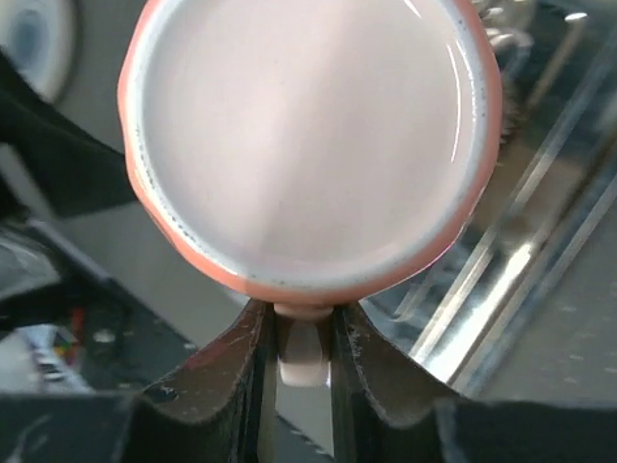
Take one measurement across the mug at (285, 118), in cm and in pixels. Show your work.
Actual size ≈ 7.5 cm
Opposite edges: (129, 171), (491, 50)
Size in pixels = √((491 - 129)² + (171 - 50)²) = 382 px
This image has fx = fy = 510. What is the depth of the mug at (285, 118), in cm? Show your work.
Depth = focal length × actual size / size in pixels = 510 × 7.5 / 382 = 10.0 cm
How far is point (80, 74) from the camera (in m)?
0.541
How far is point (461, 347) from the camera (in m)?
0.326
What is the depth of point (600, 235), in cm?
28.7
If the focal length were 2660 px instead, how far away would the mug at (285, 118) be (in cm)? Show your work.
Depth = focal length × actual size / size in pixels = 2660 × 7.5 / 382 = 52.2 cm
